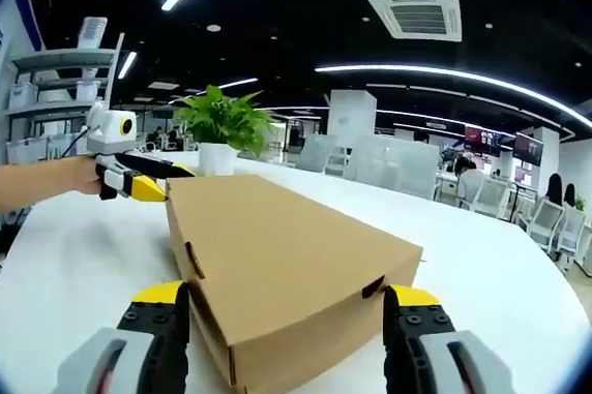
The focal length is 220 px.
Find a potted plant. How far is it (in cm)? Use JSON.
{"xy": [222, 124], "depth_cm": 68.9}
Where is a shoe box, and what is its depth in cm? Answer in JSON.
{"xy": [282, 247], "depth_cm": 13.2}
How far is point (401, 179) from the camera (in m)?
0.903
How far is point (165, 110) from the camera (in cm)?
489.3
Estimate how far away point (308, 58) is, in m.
3.570
